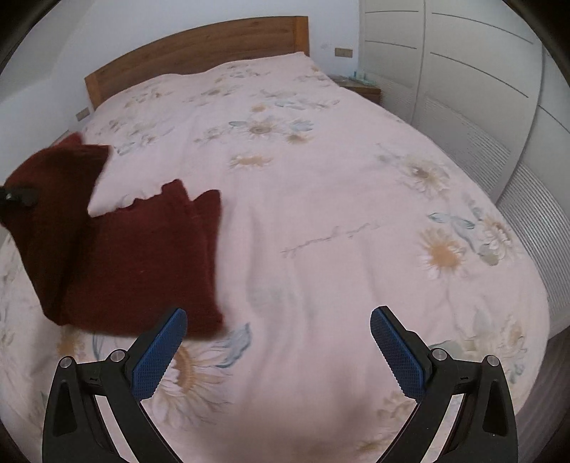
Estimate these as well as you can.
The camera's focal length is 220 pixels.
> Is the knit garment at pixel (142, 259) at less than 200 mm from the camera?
No.
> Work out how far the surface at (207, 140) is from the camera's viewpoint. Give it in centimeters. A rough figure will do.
47 cm.
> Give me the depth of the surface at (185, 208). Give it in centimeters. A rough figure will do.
29 cm.
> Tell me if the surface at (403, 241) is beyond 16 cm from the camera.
Yes.
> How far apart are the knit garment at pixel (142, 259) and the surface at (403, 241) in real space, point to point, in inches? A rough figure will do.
14 in.
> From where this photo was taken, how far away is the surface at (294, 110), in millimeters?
582 mm.
